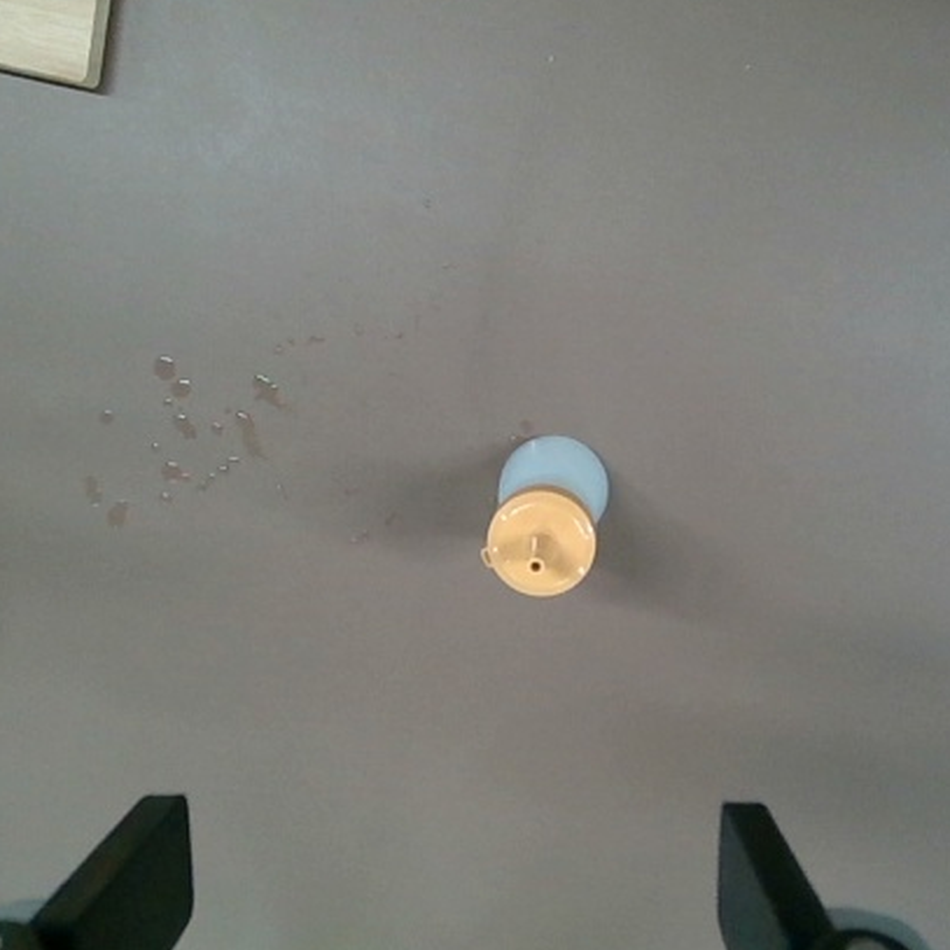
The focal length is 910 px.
### In the camera on the hand, the bottle at column 547, row 521 is how much up or down from the gripper center line? Use a full sentence.
The TCP, moving up or down in the tool frame to center on the bottle at column 547, row 521, needs to go 1.4 centimeters up.

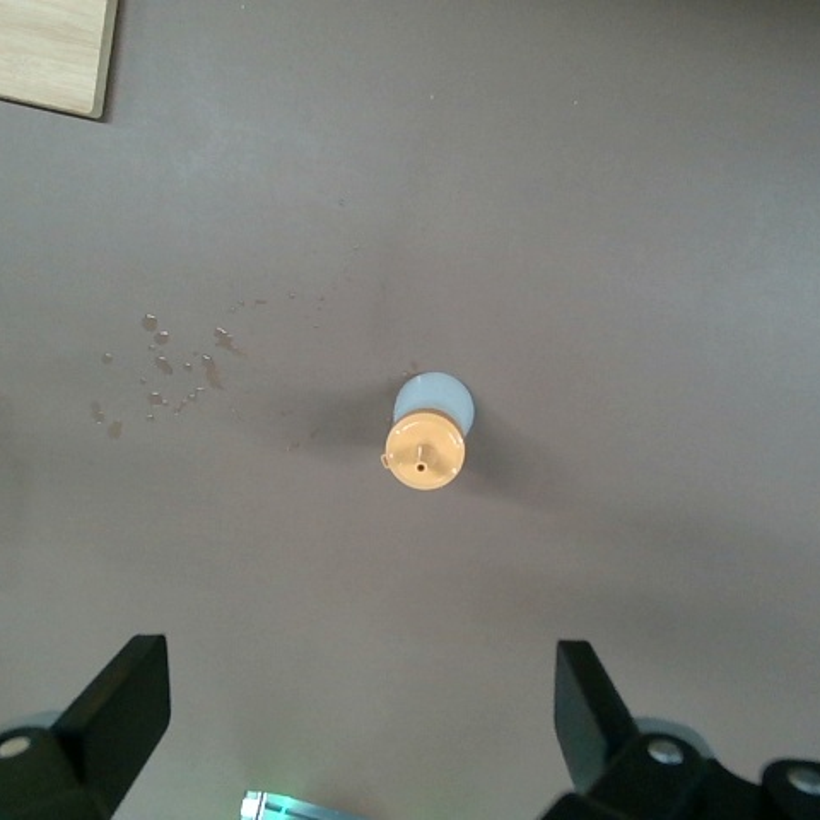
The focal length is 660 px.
### In the camera on the hand, the bottle at column 427, row 434 is how much up or down from the gripper center line? Use a full sentence.
The TCP, moving up or down in the tool frame to center on the bottle at column 427, row 434, needs to go 1.4 centimeters up.

